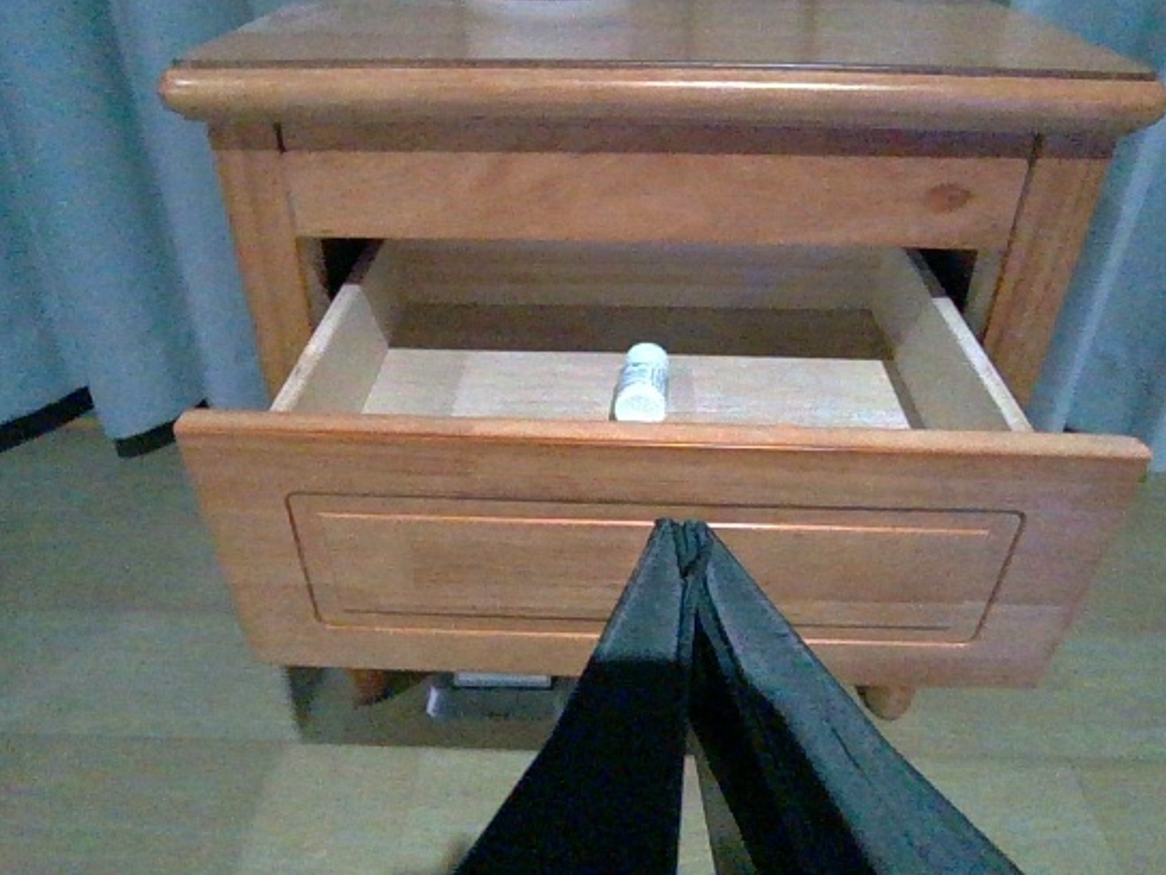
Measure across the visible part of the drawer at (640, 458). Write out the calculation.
Actual size ~ 39.3 cm
Edge pixels: (182, 444), (1140, 474)
Size in pixels = sqrt((1140 - 182)**2 + (474 - 444)**2) = 958 px
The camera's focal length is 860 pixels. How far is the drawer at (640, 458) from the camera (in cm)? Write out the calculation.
Depth = focal length * actual size / size in pixels = 860 * 39.3 / 958 = 35.3 cm
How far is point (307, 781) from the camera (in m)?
0.620
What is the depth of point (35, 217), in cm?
77.4
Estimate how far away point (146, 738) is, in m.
0.649
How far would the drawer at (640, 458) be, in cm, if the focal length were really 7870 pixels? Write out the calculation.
Depth = focal length * actual size / size in pixels = 7870 * 39.3 / 958 = 322.9 cm
